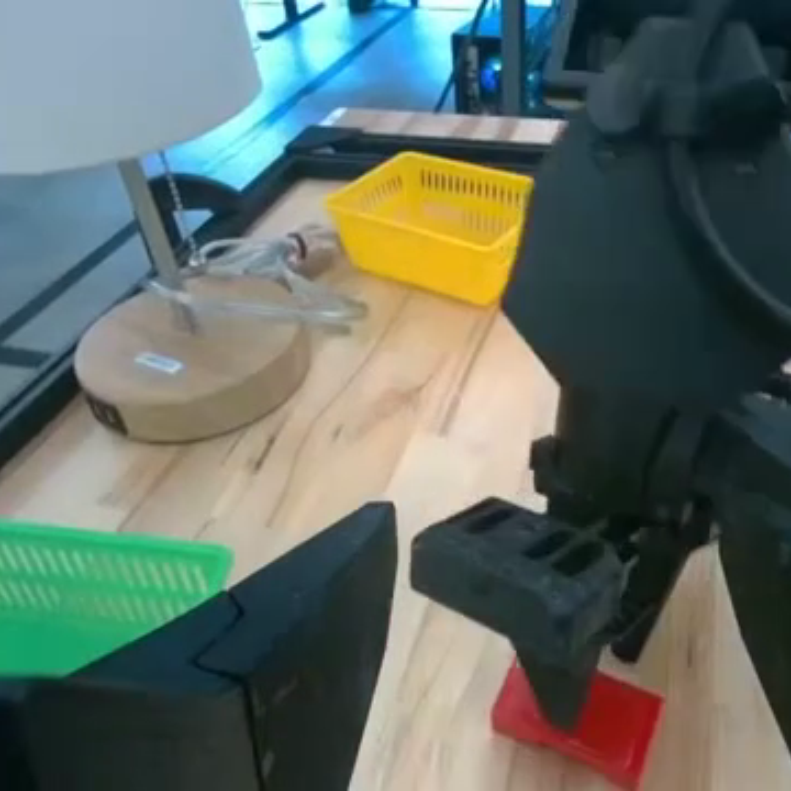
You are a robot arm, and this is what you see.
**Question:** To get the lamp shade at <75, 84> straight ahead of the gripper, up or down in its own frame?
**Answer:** Up.

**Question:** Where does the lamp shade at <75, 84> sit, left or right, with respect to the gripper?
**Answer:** Left.

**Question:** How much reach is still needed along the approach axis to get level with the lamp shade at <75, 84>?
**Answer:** Roughly 22.7 cm.

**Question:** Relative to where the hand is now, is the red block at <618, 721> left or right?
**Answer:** Right.

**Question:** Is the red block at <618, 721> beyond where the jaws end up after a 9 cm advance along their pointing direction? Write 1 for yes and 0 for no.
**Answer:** 1

